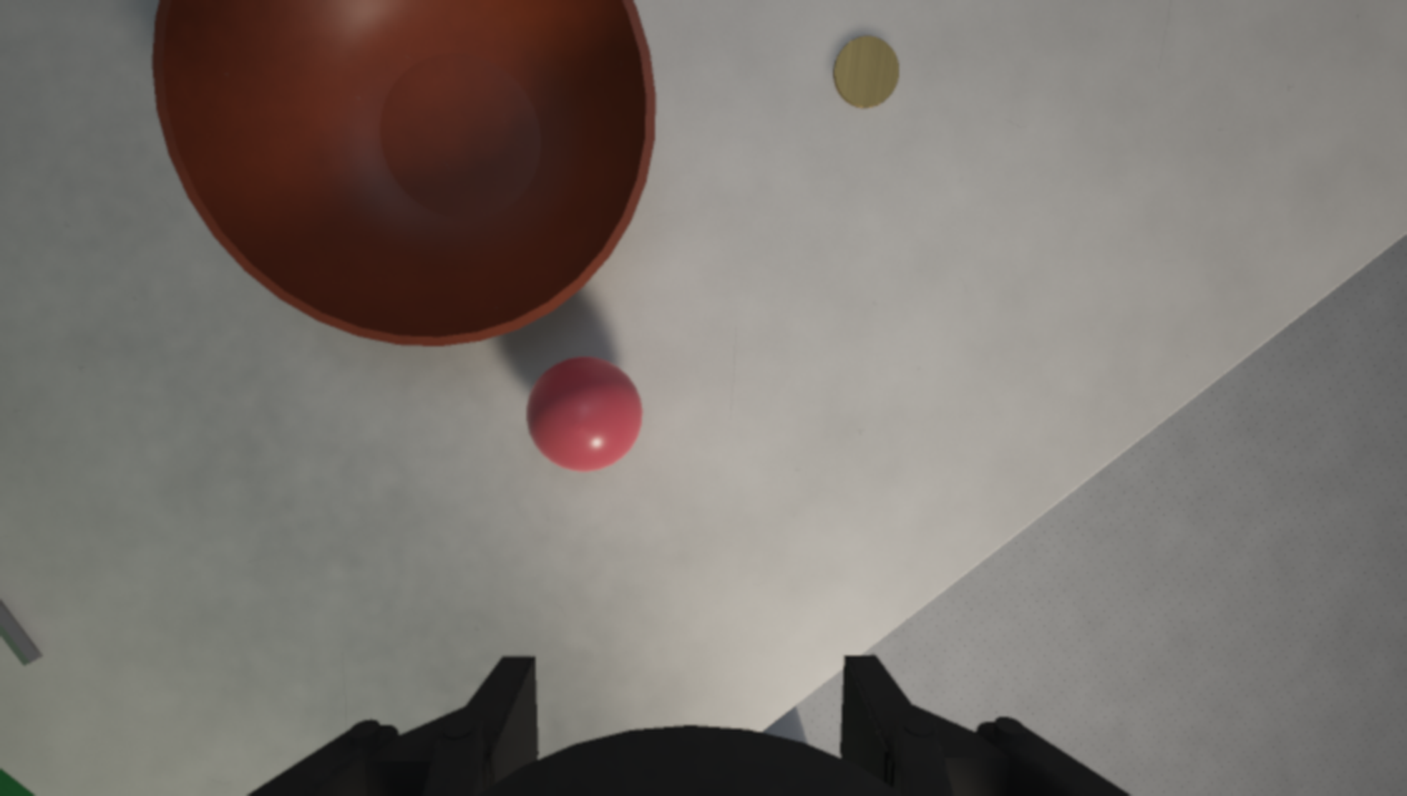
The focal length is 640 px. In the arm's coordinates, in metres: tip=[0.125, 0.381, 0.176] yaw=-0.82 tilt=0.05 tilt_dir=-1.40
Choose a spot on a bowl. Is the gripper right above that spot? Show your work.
Bowl: pixel (410, 151)
Spot straight below the gripper: (676, 488)
Offset right in the image ≈ -0.097 m
Offset up in the image ≈ 0.132 m
Image right, in the arm's axes = (cos(yaw), sin(yaw)) = (cos(-0.82), sin(-0.82)) = (0.682, -0.731)
Image up, in the arm's axes = (-sin(yaw), cos(yaw)) = (0.731, 0.682)
Move = offset right × image right + offset up × image up = -0.097 × (0.682, -0.731) + 0.132 × (0.731, 0.682) = (0.030, 0.161) m
Target = tip + move = (0.125, 0.381) + (0.030, 0.161) = (0.155, 0.542) m
Distance to move = √(0.030² + 0.161²) = 0.164 m
Lined up (within 0.02 m)? 0.164 ≥ 0.02, so no
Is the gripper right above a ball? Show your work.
Ball: pixel (584, 413)
Spot straight below the gripper: (676, 488)
Offset right in the image ≈ -0.032 m
Offset up in the image ≈ 0.041 m
Image right, in the arm's axes = (cos(yaw), sin(yaw)) = (cos(-0.82), sin(-0.82)) = (0.682, -0.731)
Image up, in the arm's axes = (-sin(yaw), cos(yaw)) = (0.731, 0.682)
Move = offset right × image right + offset up × image up = -0.032 × (0.682, -0.731) + 0.041 × (0.731, 0.682) = (0.008, 0.051) m
Target = tip + move = (0.125, 0.381) + (0.008, 0.051) = (0.133, 0.432) m
Distance to move = √(0.008² + 0.051²) = 0.052 m
Lined up (within 0.02 m)? 0.052 ≥ 0.02, so no
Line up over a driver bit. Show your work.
Driver bit: pixel (17, 637)
Spot straight below the gripper: (676, 488)
Offset right in the image ≈ -0.265 m
Offset up in the image ≈ -0.057 m
Image right, in the arm's axes = (cos(yaw), sin(yaw)) = (cos(-0.82), sin(-0.82)) = (0.682, -0.731)
Image up, in the arm's axes = (-sin(yaw), cos(yaw)) = (0.731, 0.682)
Move = offset right × image right + offset up × image up = -0.265 × (0.682, -0.731) + (-0.057) × (0.731, 0.682) = (-0.222, 0.155) m
Target = tip + move = (0.125, 0.381) + (-0.222, 0.155) = (-0.097, 0.536) m
Distance to move = √((-0.222)² + 0.155²) = 0.271 m
Lined up already (within 0.02 m)? 0.271 ≥ 0.02, so no
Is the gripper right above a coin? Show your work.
Coin: pixel (866, 72)
Spot straight below the gripper: (676, 488)
Offset right in the image ≈ 0.073 m
Offset up in the image ≈ 0.163 m
Image right, in the arm's axes = (cos(yaw), sin(yaw)) = (cos(-0.82), sin(-0.82)) = (0.682, -0.731)
Image up, in the arm's axes = (-sin(yaw), cos(yaw)) = (0.731, 0.682)
Move = offset right × image right + offset up × image up = 0.073 × (0.682, -0.731) + 0.163 × (0.731, 0.682) = (0.169, 0.058) m
Target = tip + move = (0.125, 0.381) + (0.169, 0.058) = (0.294, 0.439) m
Distance to move = √(0.169² + 0.058²) = 0.179 m
Lined up (within 0.02 m)? 0.179 ≥ 0.02, so no
